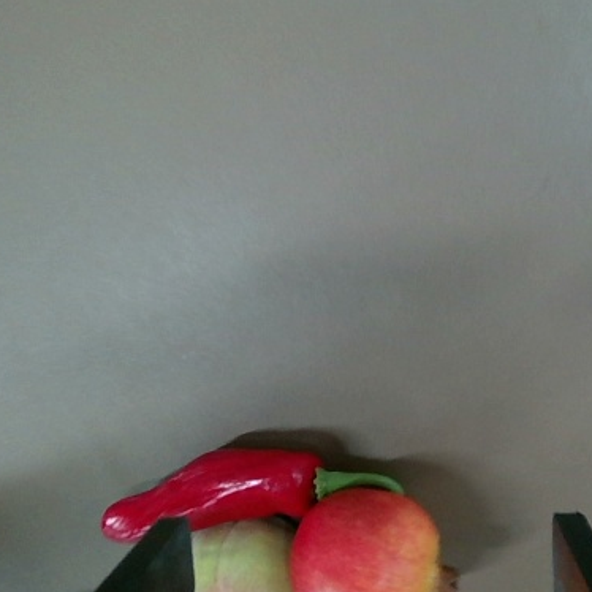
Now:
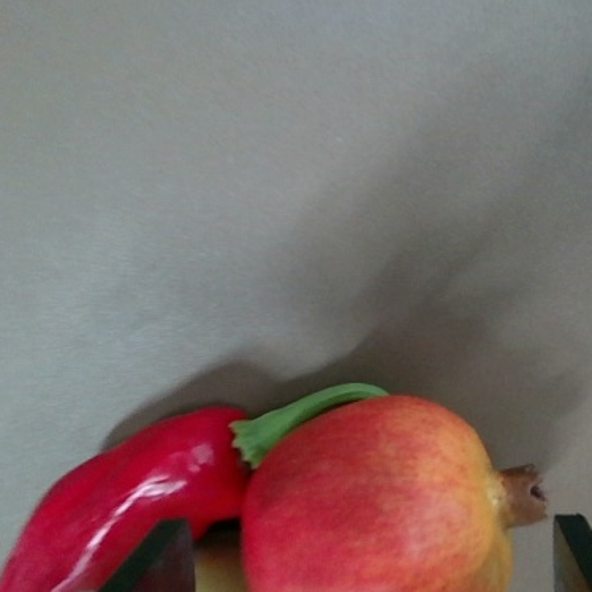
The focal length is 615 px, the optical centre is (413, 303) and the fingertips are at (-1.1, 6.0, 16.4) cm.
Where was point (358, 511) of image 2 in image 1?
[365, 553]
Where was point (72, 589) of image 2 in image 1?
[198, 515]
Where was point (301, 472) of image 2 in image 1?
[347, 519]
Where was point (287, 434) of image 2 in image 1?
[344, 489]
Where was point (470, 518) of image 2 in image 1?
[415, 582]
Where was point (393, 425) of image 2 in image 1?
[400, 517]
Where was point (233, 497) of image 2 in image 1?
[301, 509]
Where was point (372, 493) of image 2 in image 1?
[375, 548]
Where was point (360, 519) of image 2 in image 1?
[364, 558]
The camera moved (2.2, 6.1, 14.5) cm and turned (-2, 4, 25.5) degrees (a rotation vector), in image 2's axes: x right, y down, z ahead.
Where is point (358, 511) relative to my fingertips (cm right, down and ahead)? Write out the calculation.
Same point in image 1: (365, 553)
Lens distortion: small
With the camera's turn undone = (365, 553) rotated by (2, -4, -25.5) degrees = (431, 535)
Disparity in x = 431 − 358 = 73 px
Pixels from centre = 431 − 413 = 18 px
Depth = (focal length × move right − pixels from centre × move ahead) ÷ disparity = (615 × 2.2 − 18 × 14.5) ÷ 73 = (1353 − 261) ÷ 73 = 1092 ÷ 73 = 15.0 cm
Right of the camera = (x − centre x) × depth ÷ focal length = (358 − 413) × 15.0 ÷ 615 = -1.3 cm
Down from the camera = (y − centre y) × depth ÷ focal length = (511 − 303) × 15.0 ÷ 615 = 5.1 cm
Offset = (right, down, depth) − fingertips = (-1.3, 5.1, 15.0) − (-1.1, 6.0, 16.4) = (-0.2, -0.9, -1.4) cm
If I closed now, would that point be between the fingertips? maybe
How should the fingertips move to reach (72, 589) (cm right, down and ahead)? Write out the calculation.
Same point in image 1: (198, 515)
Lens distortion: small
With the camera's turn undone = (198, 515) rotated by (2, -4, -25.5) degrees = (263, 578)
Disparity in x = 263 − 72 = 191 px
Pixels from centre = 263 − 413 = -150 px
Depth = (focal length × move right − pixels from centre × move ahead) ÷ disparity = (615 × 2.2 − (-150) × 14.5) ÷ 191 = (1353 − (-2175)) ÷ 191 = 3528 ÷ 191 = 18.5 cm
Right of the camera ≈ -10.4 cm
Down from the camera ≈ 8.7 cm
Offset = (right, down, depth) − fingertips = (-10.4, 8.7, 18.5) − (-1.1, 6.0, 16.4) = (-9.3, 2.7, 2.1) cm
If I closed now, would that point be between the fingertips? no
